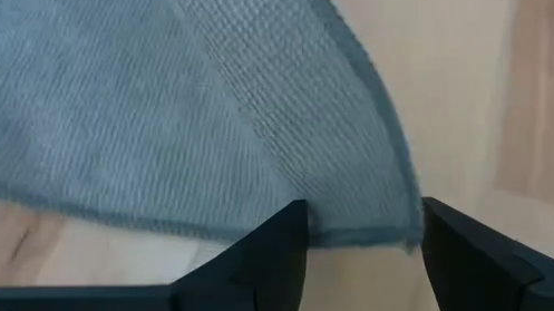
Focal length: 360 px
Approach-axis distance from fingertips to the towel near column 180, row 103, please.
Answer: Roughly 2.9 cm
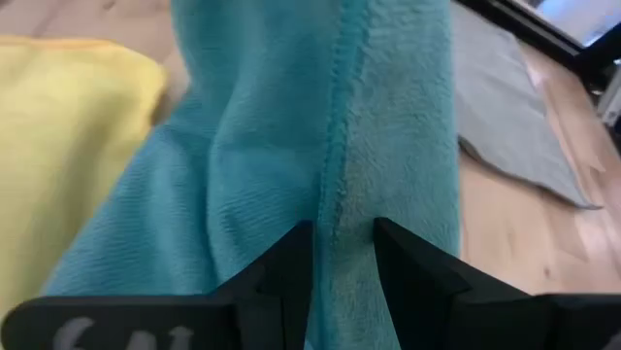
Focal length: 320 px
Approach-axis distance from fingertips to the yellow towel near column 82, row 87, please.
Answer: Roughly 6.6 cm
